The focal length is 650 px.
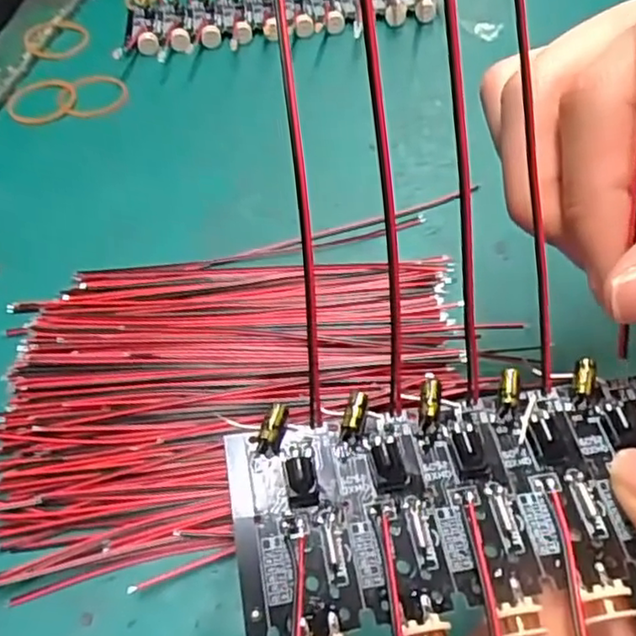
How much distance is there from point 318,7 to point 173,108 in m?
0.104

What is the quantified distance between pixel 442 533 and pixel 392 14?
0.954 feet

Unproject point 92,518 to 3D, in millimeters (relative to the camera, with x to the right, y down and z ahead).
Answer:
(-63, 56, 181)

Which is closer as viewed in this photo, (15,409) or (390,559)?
(390,559)

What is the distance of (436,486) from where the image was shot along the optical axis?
120 millimetres

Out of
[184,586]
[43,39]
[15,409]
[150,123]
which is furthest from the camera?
[43,39]

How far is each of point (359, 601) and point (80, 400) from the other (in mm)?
121

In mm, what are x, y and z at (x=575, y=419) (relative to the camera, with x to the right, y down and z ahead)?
(51, 20, 129)

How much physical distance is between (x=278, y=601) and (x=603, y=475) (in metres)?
0.064

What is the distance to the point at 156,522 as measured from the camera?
0.588 feet

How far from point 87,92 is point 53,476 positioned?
0.198 m

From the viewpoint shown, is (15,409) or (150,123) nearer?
(15,409)

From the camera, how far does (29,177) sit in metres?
0.275

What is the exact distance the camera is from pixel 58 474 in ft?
0.617

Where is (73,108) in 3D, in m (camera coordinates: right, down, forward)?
(-0.113, -0.097, 0.301)

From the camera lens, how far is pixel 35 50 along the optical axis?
0.333 m

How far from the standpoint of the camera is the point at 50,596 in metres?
0.171

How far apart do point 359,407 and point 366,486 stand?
1.5 centimetres

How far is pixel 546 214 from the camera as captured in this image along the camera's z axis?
0.139 metres

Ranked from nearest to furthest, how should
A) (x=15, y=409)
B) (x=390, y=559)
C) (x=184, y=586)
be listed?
(x=390, y=559)
(x=184, y=586)
(x=15, y=409)

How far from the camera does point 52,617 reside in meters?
0.169

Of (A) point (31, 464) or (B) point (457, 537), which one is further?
(A) point (31, 464)

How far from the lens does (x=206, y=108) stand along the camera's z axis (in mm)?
296
